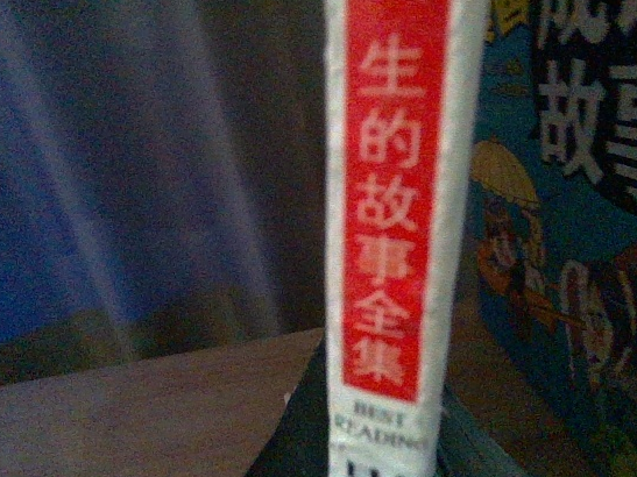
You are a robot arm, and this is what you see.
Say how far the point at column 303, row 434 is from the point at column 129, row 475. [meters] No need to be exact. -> 0.22
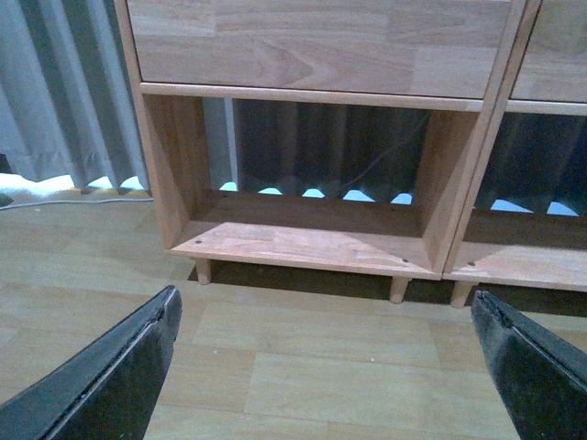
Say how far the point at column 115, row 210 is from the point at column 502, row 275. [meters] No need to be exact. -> 1.04
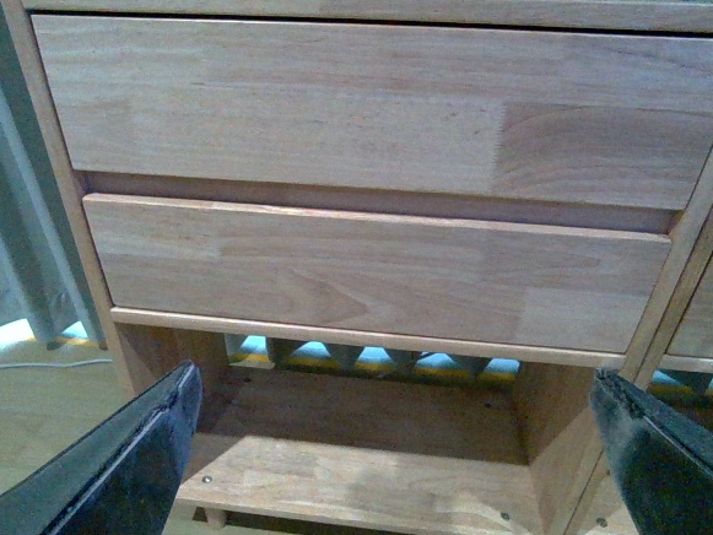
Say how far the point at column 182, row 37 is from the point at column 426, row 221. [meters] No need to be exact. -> 0.25
